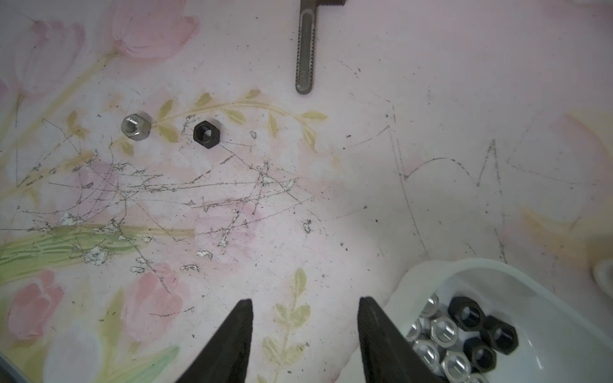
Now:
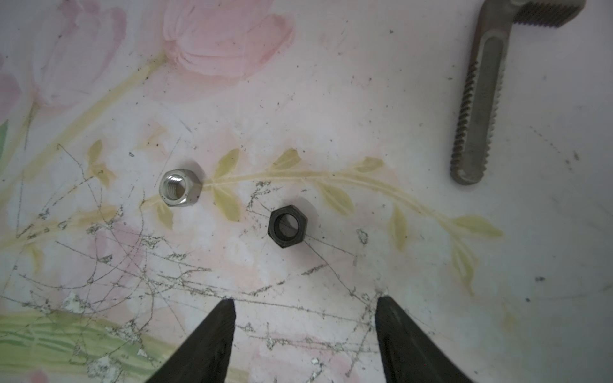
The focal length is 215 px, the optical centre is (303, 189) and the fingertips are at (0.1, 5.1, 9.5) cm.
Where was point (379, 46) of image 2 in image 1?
[250, 26]
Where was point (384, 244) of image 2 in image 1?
[265, 135]
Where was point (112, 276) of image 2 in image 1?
[94, 195]
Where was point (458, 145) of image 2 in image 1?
[296, 73]
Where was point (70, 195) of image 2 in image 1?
[56, 150]
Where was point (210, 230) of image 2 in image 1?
[159, 151]
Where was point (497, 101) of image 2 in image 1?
[312, 46]
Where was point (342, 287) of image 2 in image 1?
[244, 165]
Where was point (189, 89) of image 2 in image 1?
[135, 68]
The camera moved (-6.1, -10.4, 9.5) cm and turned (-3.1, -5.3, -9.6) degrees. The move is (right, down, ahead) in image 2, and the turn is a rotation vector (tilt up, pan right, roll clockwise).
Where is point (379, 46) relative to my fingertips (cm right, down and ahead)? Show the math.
Match in image 1: (250, 26)
Lens distortion: small
With the camera's turn undone = (250, 26) rotated by (3.1, 5.3, 9.6) degrees = (298, 4)
Parallax in x = 298 - 379 = -81 px
Pixels from centre = 298 - 303 = -5 px
Depth = (focal length × move right - pixels from centre × move ahead) / parallax = (215 × (-6.1) - (-5) × 9.5) / (-81) = (-1311.5 - (-47.5)) / (-81) = -1264 / (-81) = 15.6 cm
Right of the camera ≈ 5.5 cm
Down from the camera ≈ -9.7 cm
Offset = (right, down, depth) - fingertips = (5.5, -9.7, 15.6) - (0.1, 5.1, 9.5) = (5.4, -14.8, 6.1) cm
Between the fingers? no
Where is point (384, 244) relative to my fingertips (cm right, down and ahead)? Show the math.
Match in image 1: (265, 135)
Lens distortion: small, but non-square pixels can throw off triangulation
Depth ≈ 13.9 cm
Right of the camera ≈ 5.2 cm
Down from the camera ≈ 3.3 cm
Offset = (right, down, depth) - fingertips = (5.2, 3.3, 13.9) - (0.1, 5.1, 9.5) = (5.1, -1.8, 4.4) cm
Between the fingers? no
